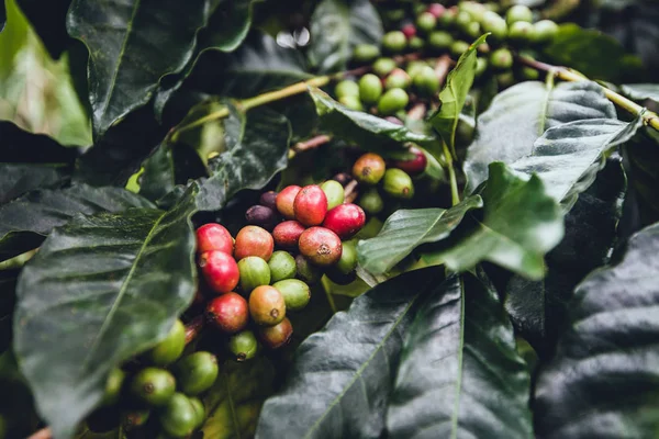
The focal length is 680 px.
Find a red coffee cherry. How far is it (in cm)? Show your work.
Position in the image: (220, 271)
Endpoints: (205, 252), (233, 289)
Apparent size = sqrt((233 - 205)^2 + (289 - 252)^2) = 46 px
Actual size ≈ 1.5 cm
Distance from the camera = focal length * actual size / apparent size = 680 * 1.5 / 46 = 22.2 cm
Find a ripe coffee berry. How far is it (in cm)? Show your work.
Position in the image: (320, 246)
Endpoints: (301, 235), (339, 257)
Apparent size = sqrt((339 - 301)^2 + (257 - 235)^2) = 44 px
Actual size ≈ 1.5 cm
Distance from the camera = focal length * actual size / apparent size = 680 * 1.5 / 44 = 23.2 cm
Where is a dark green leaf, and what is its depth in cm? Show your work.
Position in the image: (528, 121)
Endpoints: (467, 155), (599, 86)
Apparent size = sqrt((599 - 467)^2 + (155 - 86)^2) = 149 px
Actual size ≈ 6.1 cm
Distance from the camera = focal length * actual size / apparent size = 680 * 6.1 / 149 = 27.8 cm
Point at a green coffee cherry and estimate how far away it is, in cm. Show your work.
Position in the image: (168, 346)
Endpoints: (154, 363), (185, 326)
Apparent size = sqrt((185 - 154)^2 + (363 - 326)^2) = 48 px
Actual size ≈ 1.4 cm
Distance from the camera = focal length * actual size / apparent size = 680 * 1.4 / 48 = 19.8 cm
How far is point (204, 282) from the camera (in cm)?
22.2
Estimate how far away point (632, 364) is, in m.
0.204
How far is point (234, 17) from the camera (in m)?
0.306
